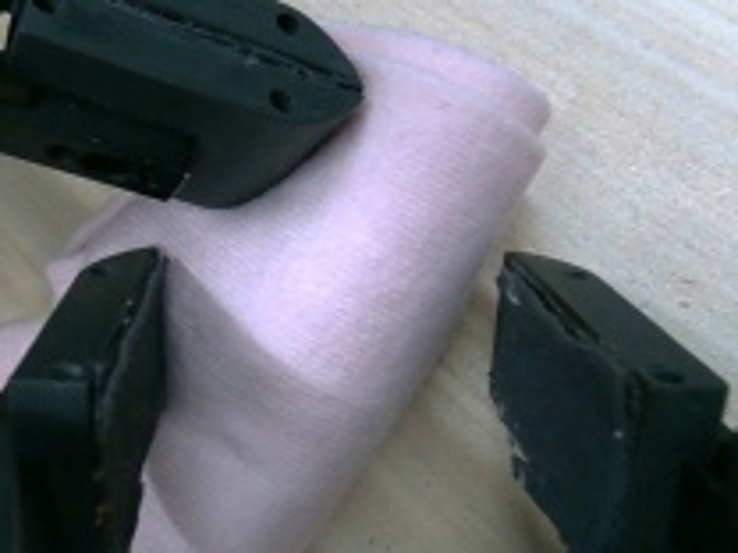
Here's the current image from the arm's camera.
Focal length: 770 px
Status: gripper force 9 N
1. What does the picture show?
A close-up of a folded pale pink cloth on a light wood-like surface, with black gripper parts around it.
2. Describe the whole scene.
A pale pink, folded cloth lies on a light, wood-like surface. Two black gripper fingers reach in from the lower left and lower right, and another black part with small holes extends over the cloth from the upper left. The view is close up and slightly blurry.
3. How far into the scene is the point at column 306, row 469, counting from the camera?
Around 97mm
4. I need to know which of the folded pink cloth at column 331, row 320 and the point at column 604, row 15 is farther from the camera.
The point at column 604, row 15
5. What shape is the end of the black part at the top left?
Tapered and rounded
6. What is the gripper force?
9 N
7. From the camera's point of view, which is nearer: the point at column 5, row 179 or the point at column 516, row 483?
The point at column 516, row 483
